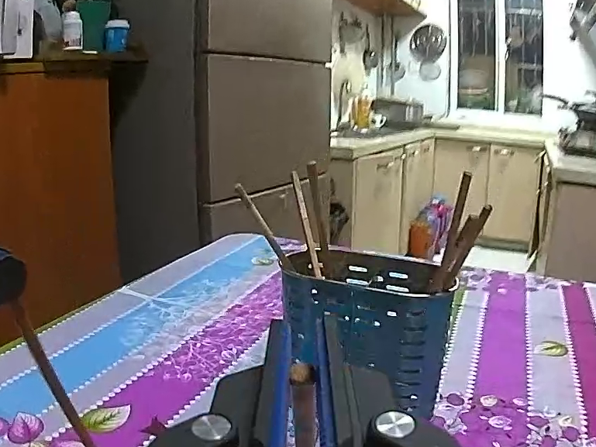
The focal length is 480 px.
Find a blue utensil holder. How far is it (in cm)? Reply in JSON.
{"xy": [393, 328], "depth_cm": 36.6}
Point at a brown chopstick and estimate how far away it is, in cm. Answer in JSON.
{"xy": [315, 265], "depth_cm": 42.3}
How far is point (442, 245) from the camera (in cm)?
305.7
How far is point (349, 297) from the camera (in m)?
0.374
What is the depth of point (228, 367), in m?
0.498
